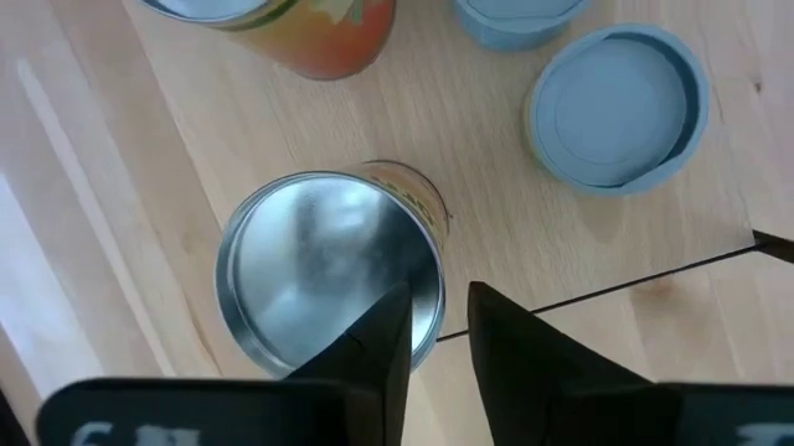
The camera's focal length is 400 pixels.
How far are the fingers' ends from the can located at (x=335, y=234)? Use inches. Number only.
1.3
